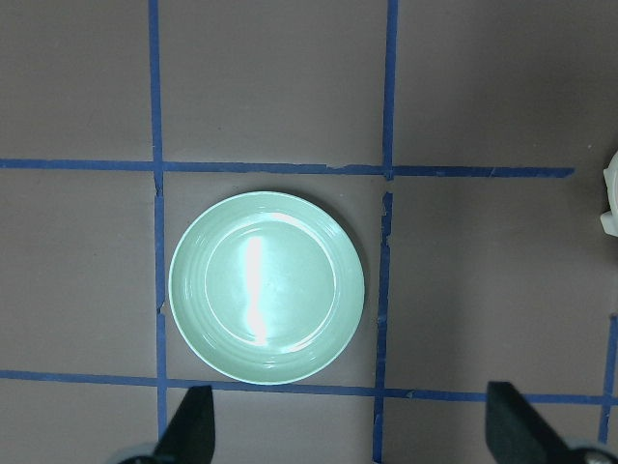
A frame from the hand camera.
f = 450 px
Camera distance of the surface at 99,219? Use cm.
48.7 cm
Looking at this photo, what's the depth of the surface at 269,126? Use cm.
46.5 cm
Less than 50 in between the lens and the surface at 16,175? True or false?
true
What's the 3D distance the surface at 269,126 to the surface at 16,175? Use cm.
28.4 cm
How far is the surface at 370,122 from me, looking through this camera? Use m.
0.459 m
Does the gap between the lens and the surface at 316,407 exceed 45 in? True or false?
false
